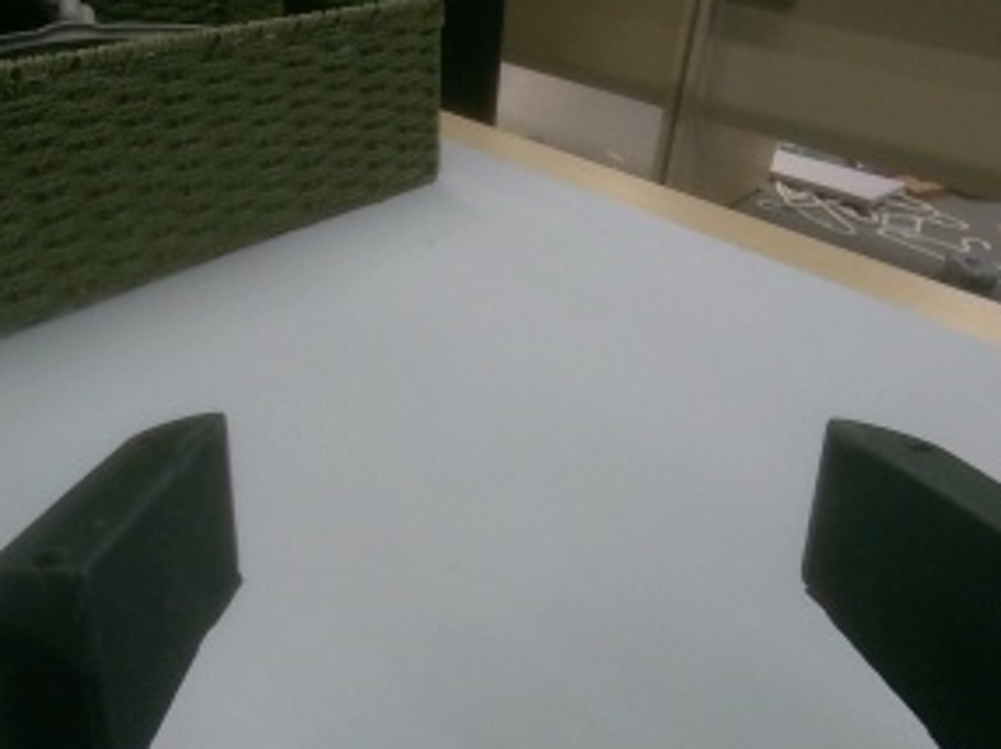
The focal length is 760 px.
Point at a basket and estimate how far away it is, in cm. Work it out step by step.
Location: (61, 176)
Edges: (64, 51), (108, 296)
Apparent span = sqrt((108 - 64)**2 + (296 - 51)**2) = 249 px
True span ~ 11.8 cm
Distance = focal length * true span / apparent span = 760 * 11.8 / 249 = 36.0 cm
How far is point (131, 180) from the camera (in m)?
0.384
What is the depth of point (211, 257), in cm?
43.7
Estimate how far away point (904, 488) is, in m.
0.084
